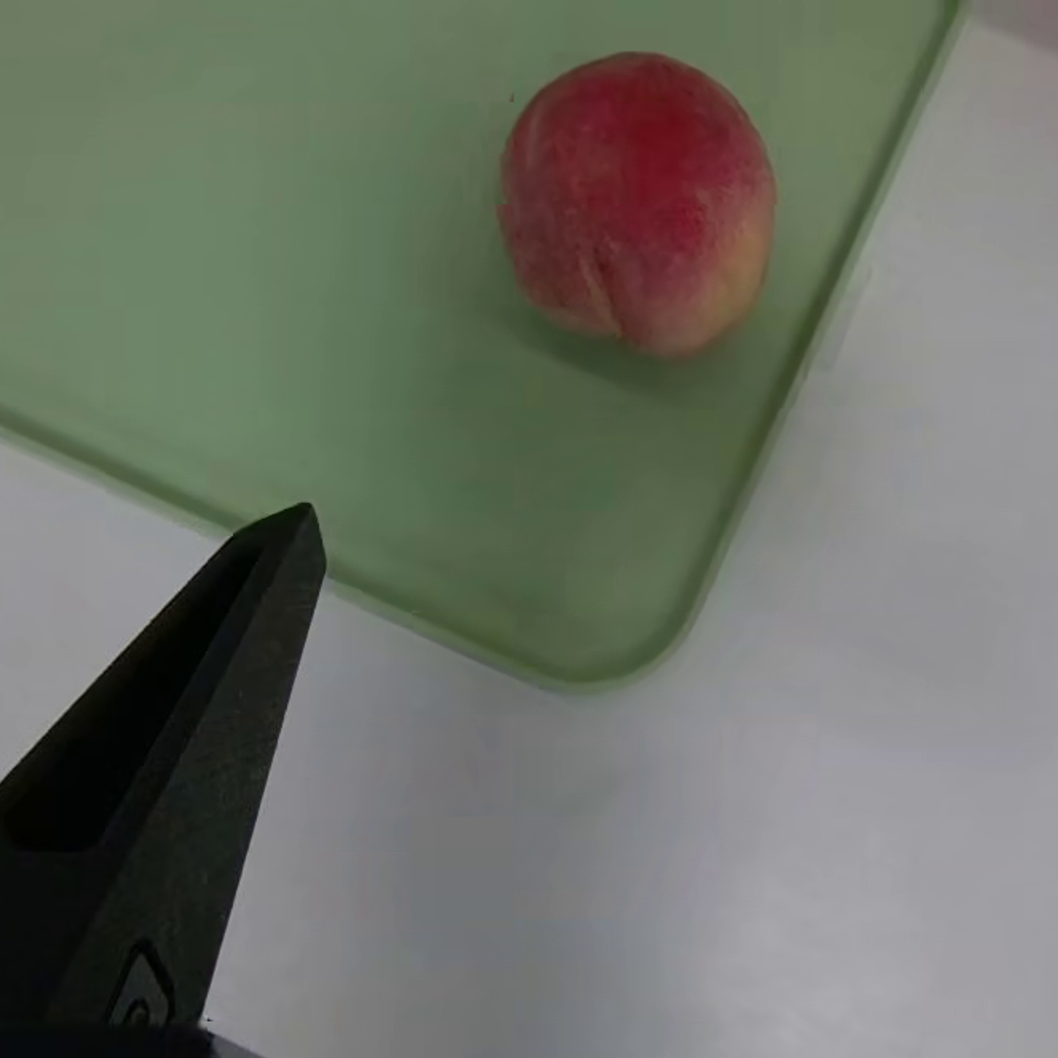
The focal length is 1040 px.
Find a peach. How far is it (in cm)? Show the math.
Position in the image: (634, 213)
Opposite edges: (597, 333), (680, 62)
Span in the image = √((680 - 597)² + (333 - 62)²) = 283 px
Real span ≈ 6.7 cm
Distance from the camera = focal length × real span / span in the image = 1040 × 6.7 / 283 = 24.6 cm
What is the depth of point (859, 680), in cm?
30.2
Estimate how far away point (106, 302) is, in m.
0.314
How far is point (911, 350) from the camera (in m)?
0.307
